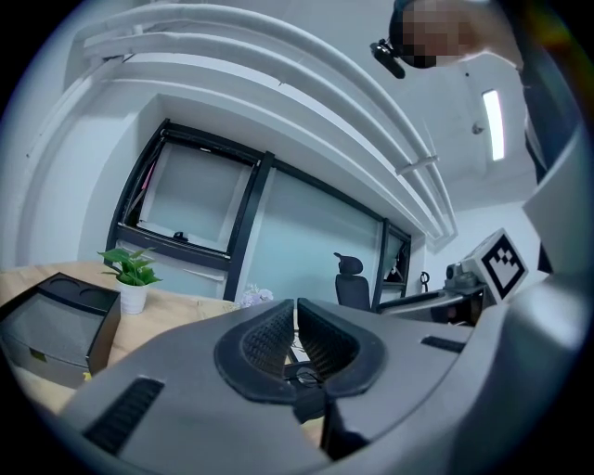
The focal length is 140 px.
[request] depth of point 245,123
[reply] approximately 76.1 cm
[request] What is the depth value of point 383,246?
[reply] approximately 168.5 cm
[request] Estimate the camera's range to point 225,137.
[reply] approximately 90.7 cm
